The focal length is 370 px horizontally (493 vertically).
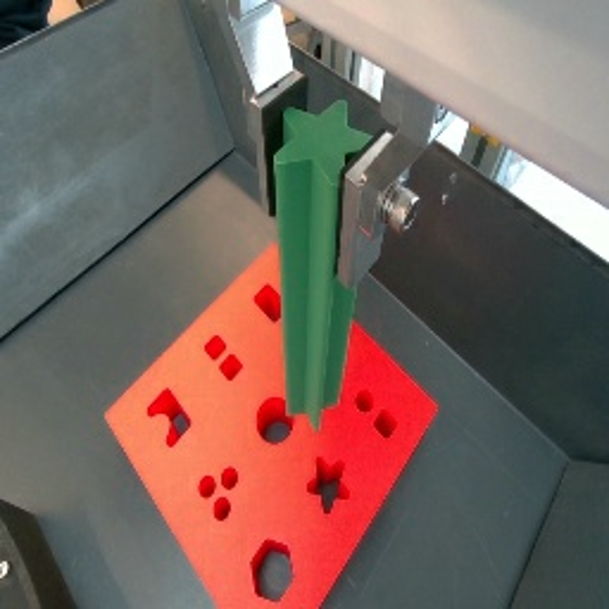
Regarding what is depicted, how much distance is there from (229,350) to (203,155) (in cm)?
28.4

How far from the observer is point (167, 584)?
33.8cm

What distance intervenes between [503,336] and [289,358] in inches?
11.50

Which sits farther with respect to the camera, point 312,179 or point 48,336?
point 48,336

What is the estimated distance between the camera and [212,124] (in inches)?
22.39

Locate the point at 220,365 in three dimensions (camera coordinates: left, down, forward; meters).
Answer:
(0.079, 0.047, 0.378)

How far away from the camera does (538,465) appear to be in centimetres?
38.6

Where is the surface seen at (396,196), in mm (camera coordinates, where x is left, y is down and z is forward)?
(-29, -24, 110)

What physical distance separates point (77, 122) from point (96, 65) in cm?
6.1

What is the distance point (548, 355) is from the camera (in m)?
0.35

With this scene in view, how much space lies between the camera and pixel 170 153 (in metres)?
0.54

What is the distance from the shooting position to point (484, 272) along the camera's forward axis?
37.1 cm

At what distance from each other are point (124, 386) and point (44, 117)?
266 millimetres

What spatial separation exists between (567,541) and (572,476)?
5.8 cm

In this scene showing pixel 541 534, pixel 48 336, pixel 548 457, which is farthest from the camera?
pixel 48 336

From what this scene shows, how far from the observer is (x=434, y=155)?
1.216 ft

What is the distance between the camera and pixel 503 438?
397 mm

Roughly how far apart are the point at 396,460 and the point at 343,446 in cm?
4.8

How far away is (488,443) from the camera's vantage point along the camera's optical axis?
395mm

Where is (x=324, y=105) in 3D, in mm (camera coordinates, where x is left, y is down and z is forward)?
(-31, -170, 423)

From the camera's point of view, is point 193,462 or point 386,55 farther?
point 193,462

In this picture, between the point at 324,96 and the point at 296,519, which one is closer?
the point at 296,519

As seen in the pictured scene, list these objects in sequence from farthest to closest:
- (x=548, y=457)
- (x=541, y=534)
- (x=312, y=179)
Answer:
(x=548, y=457) > (x=541, y=534) > (x=312, y=179)
